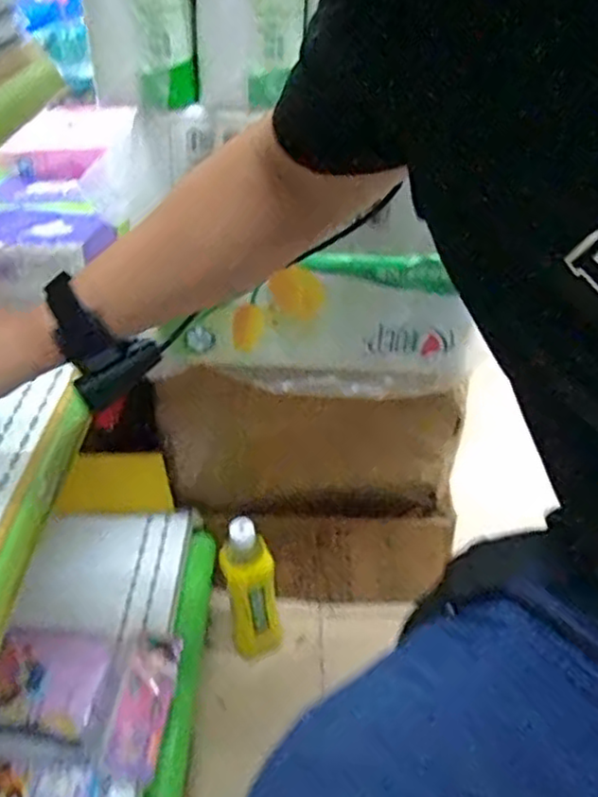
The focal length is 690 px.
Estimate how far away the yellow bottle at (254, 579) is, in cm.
87.5
